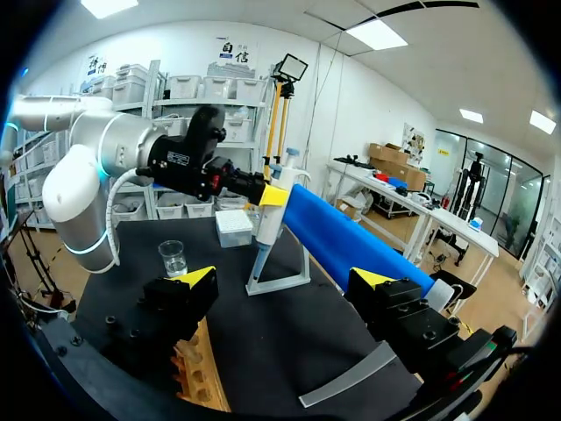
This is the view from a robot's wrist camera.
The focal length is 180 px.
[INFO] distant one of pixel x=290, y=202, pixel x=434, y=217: pixel x=434, y=217
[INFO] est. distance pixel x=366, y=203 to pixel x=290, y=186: 2921 mm
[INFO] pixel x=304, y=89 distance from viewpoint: 2194 mm
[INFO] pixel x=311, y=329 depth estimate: 320 mm
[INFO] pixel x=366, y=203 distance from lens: 2841 mm
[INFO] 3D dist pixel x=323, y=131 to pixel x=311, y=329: 2677 mm
